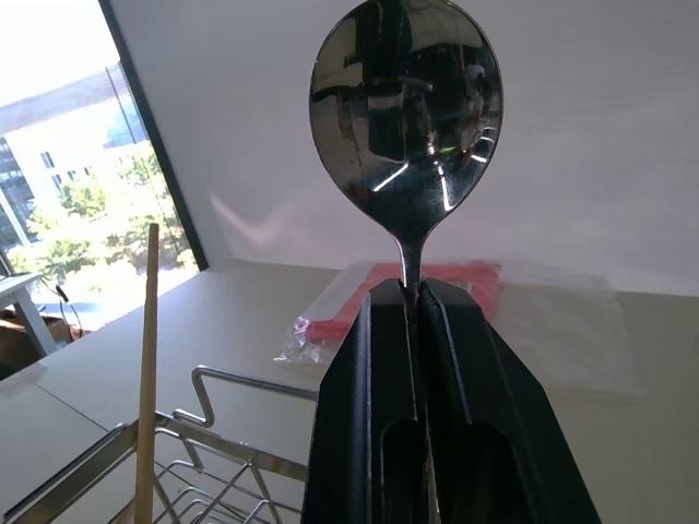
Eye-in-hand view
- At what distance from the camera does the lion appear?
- I can't see the lion here.
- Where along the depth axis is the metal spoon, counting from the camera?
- 4.1 in
